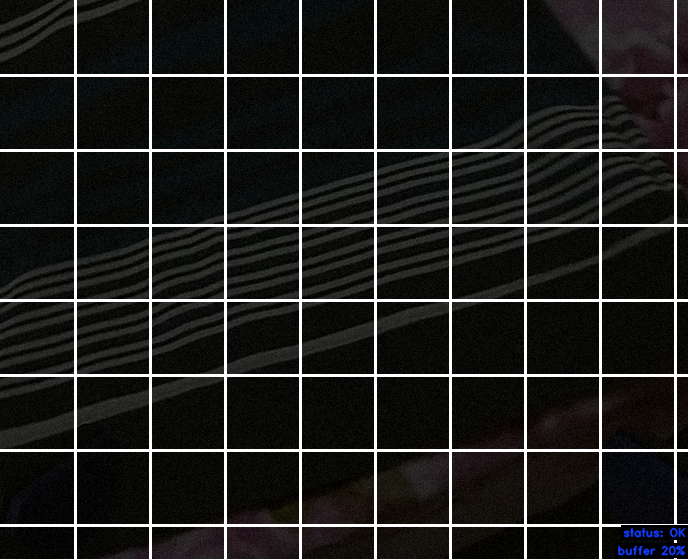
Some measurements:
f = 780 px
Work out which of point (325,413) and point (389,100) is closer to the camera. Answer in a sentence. Point (325,413) is closest.
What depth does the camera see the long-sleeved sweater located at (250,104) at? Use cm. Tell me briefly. Approximately 39.6 centimetres.
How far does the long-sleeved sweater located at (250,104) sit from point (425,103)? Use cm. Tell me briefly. Estimated: 8.9 centimetres.
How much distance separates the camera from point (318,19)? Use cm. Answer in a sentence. The depth is 40.8 centimetres.
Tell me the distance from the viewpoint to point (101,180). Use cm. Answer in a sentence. I'd estimate 39.0 centimetres.
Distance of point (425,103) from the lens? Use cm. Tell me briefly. 38.4 centimetres or so.
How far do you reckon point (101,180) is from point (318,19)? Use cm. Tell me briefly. ~14.3 centimetres
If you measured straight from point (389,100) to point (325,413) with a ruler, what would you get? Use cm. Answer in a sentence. That's roughly 15.7 centimetres.
